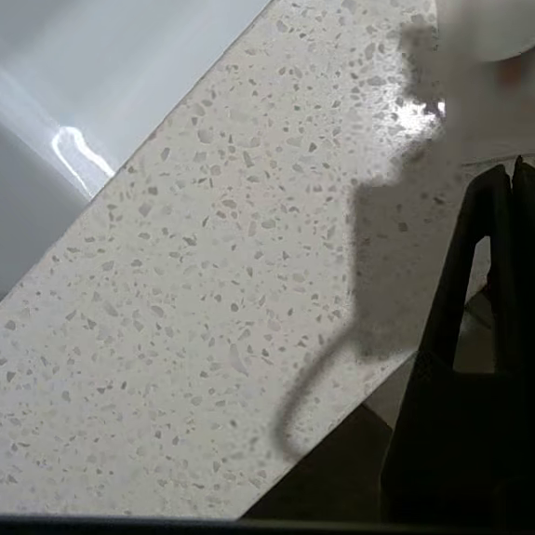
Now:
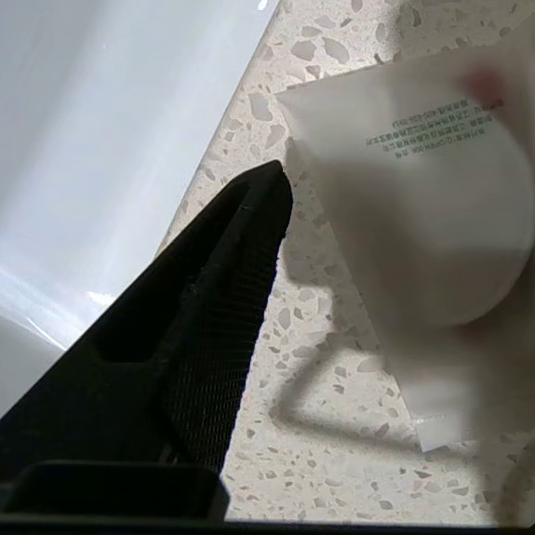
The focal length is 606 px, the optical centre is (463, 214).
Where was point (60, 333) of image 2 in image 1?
[56, 157]
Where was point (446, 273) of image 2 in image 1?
[503, 20]
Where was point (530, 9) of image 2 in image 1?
out of view
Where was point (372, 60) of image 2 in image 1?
out of view
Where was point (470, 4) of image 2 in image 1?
out of view
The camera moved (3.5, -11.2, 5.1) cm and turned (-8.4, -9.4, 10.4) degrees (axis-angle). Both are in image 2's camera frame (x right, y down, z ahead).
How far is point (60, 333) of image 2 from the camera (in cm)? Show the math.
Match in image 1: (56, 157)
Lens distortion: too large to triangulate
Estimated depth ≈ 32.0 cm
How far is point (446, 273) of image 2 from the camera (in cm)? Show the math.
Match in image 1: (503, 20)
Lens distortion: small
With the camera's turn undone = (503, 20) rotated by (8.4, 9.4, -10.4) degrees = (563, -102)
Disparity in y = -102 - 273 = -375 px
Pixels from centre = -102 - 214 = -316 px
Depth = (focal length * move down - pixels from centre * move ahead) / disparity = (606 * (-11.2) - (-316) * 5.1) / (-375) = (-6787.2 - (-1611.6)) / (-375) = -5175.6 / (-375) = 13.8 cm
